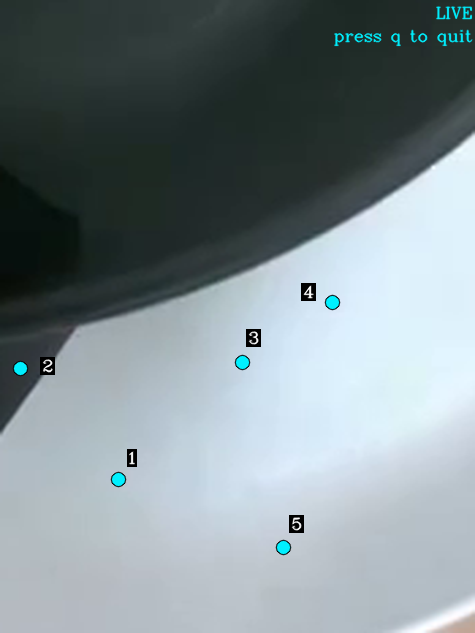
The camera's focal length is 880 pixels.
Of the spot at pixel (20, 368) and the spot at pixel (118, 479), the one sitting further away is the spot at pixel (118, 479).
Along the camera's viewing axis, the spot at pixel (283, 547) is 13.3 centimeters out.
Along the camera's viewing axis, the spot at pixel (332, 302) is 14.1 centimeters out.
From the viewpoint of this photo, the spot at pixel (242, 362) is 14.0 centimeters away.
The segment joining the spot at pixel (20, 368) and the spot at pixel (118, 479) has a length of 5.3 centimeters.
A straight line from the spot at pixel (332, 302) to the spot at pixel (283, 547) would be 3.7 centimeters long.
